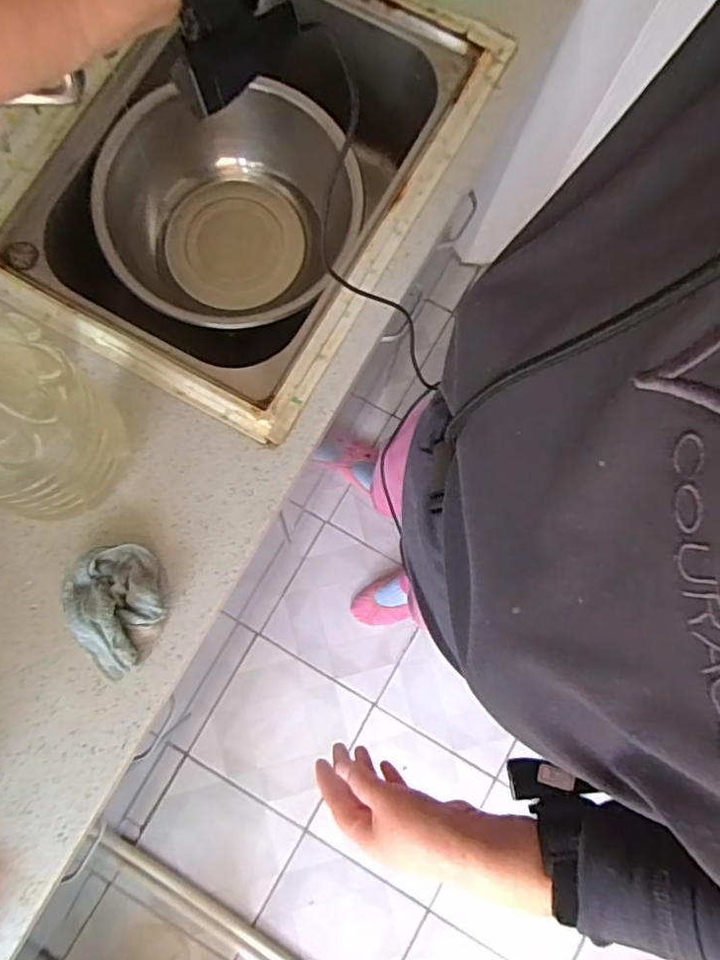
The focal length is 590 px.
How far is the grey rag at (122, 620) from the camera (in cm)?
65.1
